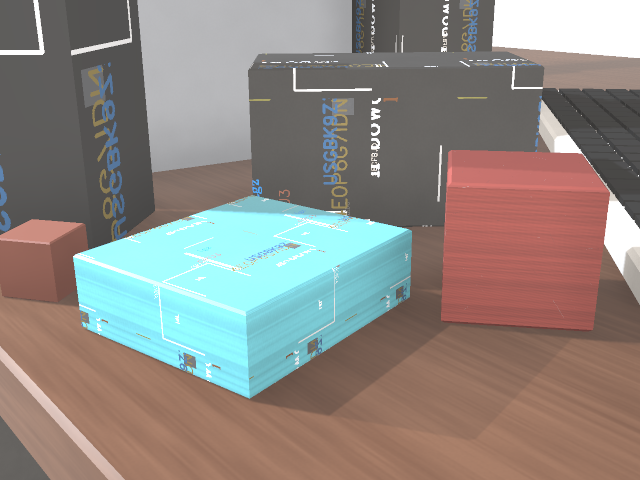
The image puts the box at 383,126 at a depth of 333 millimeters.
Measured in 3D, the distance from the block at 522,239 to the box at 383,126 is 113 millimeters.
The surface at 25,172 appears at a camera distance of 303 millimeters.
